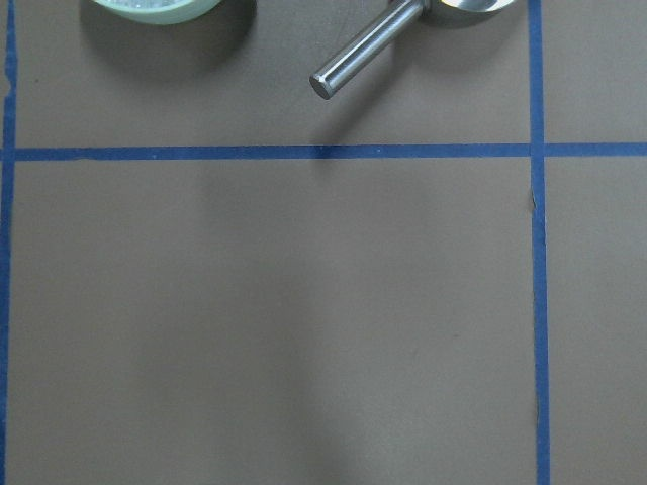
Question: Guess how far pixel (289, 349) is from the lens. (Unit: millimetres)
Answer: I'd estimate 347 millimeters.

Question: Give the depth of pixel (457, 327) relative to the camera. (Unit: millimetres)
Answer: Around 346 millimeters.

Question: Estimate depth: pixel (488, 238). (Unit: millimetres)
Answer: It's 348 millimeters away.

Question: What's the distance between pixel (161, 383) and pixel (457, 327)? (Unit: millimetres)
Answer: It comes to 223 millimeters.

Question: Tell me the distance from the viewpoint to pixel (301, 61). (Unit: millimetres)
Answer: Roughly 354 millimeters.

Question: What's the distance to pixel (41, 452) from the camera position? (Unit: millimetres)
Answer: Roughly 346 millimeters.

